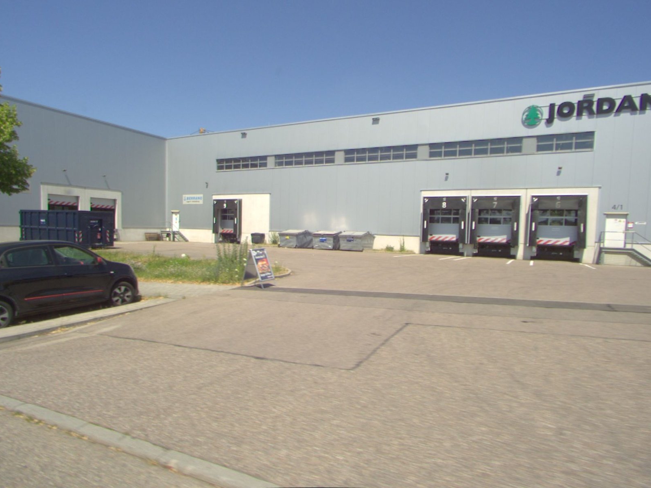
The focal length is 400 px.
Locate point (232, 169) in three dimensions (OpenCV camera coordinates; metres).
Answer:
(-9.73, -7.44, 41.40)

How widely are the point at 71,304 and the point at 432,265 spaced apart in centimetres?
1399

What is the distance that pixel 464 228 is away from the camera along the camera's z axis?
100ft

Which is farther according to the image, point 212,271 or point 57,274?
point 212,271

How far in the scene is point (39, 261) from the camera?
7618mm

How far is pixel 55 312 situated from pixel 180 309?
9.15ft

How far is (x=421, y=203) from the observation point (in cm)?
3265

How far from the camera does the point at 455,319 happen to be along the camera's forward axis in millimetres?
6595

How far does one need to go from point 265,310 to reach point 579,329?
515 centimetres

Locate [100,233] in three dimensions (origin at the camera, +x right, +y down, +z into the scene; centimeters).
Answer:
(-1512, -68, 2640)

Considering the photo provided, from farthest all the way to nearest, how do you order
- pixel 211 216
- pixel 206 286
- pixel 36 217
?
pixel 211 216
pixel 36 217
pixel 206 286

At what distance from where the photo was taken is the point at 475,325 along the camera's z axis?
627cm

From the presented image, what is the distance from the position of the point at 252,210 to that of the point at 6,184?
27.9m

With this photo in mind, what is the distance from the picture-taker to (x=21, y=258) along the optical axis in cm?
754

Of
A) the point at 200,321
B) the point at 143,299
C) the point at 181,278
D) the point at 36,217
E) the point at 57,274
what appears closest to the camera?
the point at 200,321

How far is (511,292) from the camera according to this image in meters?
9.04

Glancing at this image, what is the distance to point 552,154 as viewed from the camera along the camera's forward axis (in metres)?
28.5

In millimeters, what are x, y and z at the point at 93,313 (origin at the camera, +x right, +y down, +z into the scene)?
(-4500, 1301, 7599)

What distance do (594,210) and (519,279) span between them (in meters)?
19.4

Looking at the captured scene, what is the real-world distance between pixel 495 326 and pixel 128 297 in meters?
7.70

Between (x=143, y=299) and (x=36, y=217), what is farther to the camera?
(x=36, y=217)

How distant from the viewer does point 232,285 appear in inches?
438

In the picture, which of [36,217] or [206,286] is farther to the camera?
[36,217]
